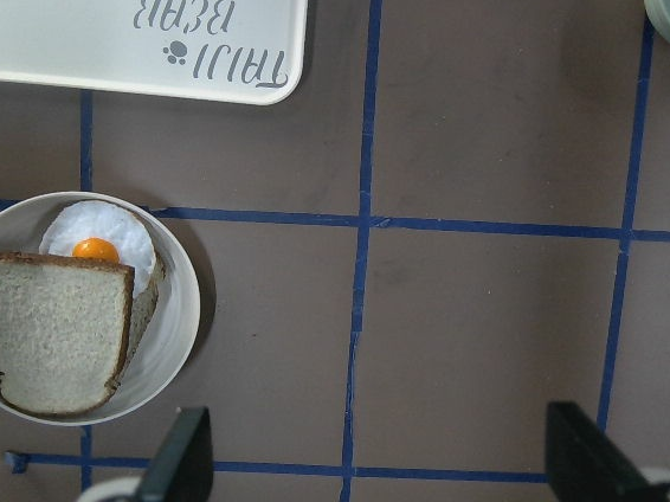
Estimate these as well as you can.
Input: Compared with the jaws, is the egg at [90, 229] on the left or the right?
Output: left
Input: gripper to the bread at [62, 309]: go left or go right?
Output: left
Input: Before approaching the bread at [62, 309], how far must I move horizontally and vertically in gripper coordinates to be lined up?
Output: left by 23.9 cm / down by 5.1 cm
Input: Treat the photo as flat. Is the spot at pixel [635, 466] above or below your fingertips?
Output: below
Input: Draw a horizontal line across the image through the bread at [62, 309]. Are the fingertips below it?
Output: yes
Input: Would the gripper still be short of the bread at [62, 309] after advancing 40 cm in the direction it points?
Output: no
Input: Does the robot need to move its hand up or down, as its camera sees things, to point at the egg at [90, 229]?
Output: up
